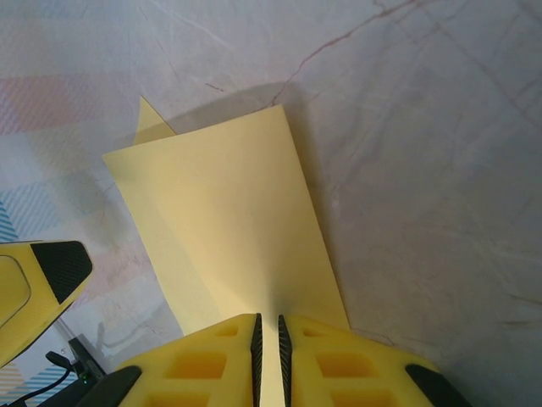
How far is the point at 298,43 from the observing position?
59 millimetres

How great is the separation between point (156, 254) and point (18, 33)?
0.443ft

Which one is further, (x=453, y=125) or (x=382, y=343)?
(x=382, y=343)

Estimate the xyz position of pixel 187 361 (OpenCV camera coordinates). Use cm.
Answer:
(-1.7, 3.3, 6.9)

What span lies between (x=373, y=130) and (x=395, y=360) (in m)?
0.04

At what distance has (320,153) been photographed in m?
0.07

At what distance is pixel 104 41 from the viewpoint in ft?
0.35

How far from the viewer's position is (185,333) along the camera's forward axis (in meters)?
0.15

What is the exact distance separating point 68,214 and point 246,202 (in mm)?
196

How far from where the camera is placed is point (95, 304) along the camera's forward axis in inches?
10.83

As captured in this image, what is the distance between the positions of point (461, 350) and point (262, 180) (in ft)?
0.17

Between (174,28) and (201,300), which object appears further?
(201,300)

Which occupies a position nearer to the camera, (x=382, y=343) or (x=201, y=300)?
(x=382, y=343)

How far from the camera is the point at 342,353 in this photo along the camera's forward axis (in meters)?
0.07

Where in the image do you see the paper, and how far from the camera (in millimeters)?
(229, 212), 92 millimeters

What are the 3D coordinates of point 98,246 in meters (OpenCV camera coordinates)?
(-0.103, 0.025, 0.202)

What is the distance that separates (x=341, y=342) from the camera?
0.07 meters

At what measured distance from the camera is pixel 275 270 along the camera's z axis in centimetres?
8.6
